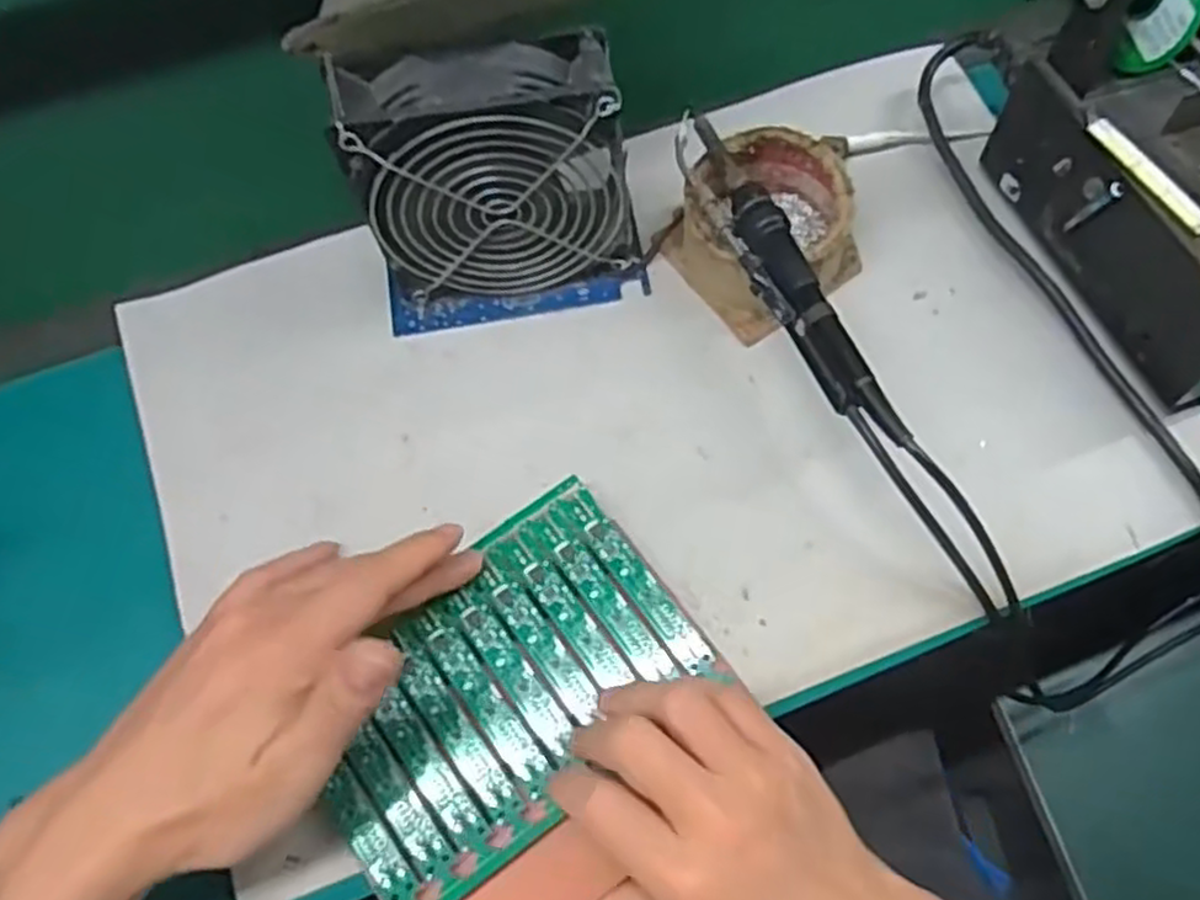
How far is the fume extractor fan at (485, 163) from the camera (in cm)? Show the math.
Opposite edges: (332, 145), (622, 102)
True size ~ 13.8 cm
Size in the image = sqrt((622 - 332)**2 + (145 - 102)**2) = 293 px
Focal length ~ 850 px
Distance from the camera = focal length * true size / size in the image = 850 * 13.8 / 293 = 40.0 cm
